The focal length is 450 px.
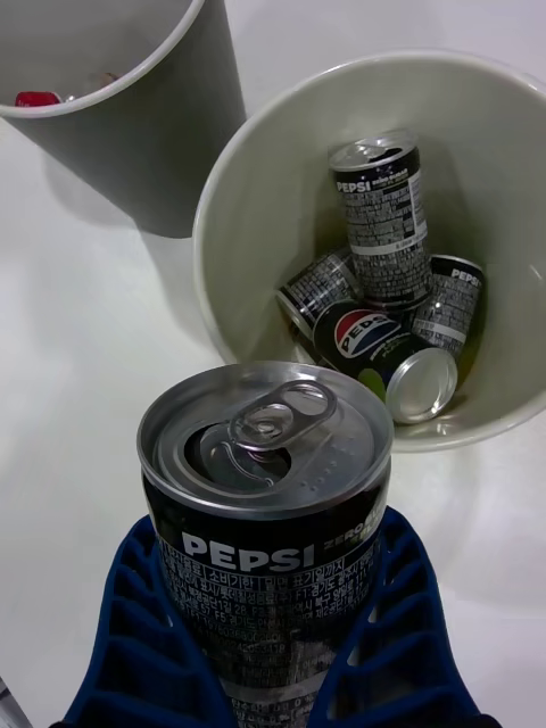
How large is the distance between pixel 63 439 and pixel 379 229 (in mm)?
379

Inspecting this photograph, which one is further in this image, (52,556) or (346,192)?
(52,556)

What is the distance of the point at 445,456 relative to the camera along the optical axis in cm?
40.7

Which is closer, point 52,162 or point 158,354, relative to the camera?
point 158,354

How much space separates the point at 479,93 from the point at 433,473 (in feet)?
0.977

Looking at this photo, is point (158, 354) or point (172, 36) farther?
point (158, 354)

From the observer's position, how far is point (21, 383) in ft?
1.610

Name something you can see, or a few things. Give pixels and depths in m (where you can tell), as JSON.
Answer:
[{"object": "green bin", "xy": [501, 138], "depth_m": 0.253}, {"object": "can", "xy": [265, 512]}]

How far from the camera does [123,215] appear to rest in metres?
0.505

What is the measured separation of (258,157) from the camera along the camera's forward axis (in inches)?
10.30

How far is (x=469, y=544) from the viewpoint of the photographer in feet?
1.281

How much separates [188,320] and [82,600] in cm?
29.8

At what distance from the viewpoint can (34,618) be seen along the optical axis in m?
0.442

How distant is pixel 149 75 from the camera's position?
10.72 inches

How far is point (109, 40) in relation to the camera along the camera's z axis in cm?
40.7

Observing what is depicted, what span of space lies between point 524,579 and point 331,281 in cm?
30.5

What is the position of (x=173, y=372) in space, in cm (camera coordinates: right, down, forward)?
(-9.8, 0.5, 46.3)

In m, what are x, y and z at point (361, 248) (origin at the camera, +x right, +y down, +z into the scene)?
(0.063, -0.081, 0.304)
